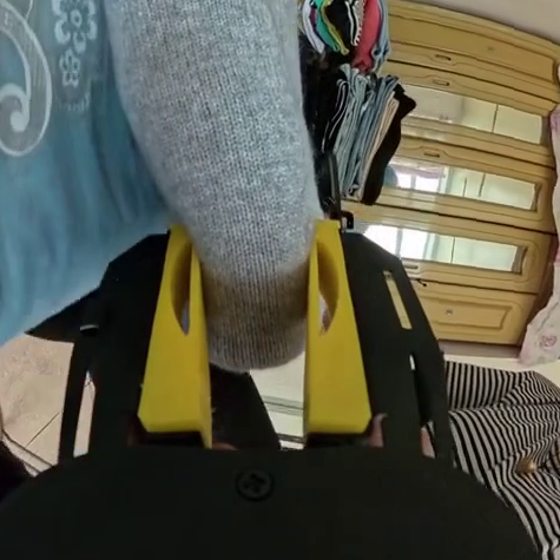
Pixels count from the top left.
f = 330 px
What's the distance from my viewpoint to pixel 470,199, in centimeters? 161.3 centimeters
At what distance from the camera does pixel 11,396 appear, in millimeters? 688 millimeters
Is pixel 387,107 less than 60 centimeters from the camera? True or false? false
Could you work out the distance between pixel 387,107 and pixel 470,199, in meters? 1.083 meters
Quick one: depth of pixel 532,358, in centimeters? 180.7 centimeters
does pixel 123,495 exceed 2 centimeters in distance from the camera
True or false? true
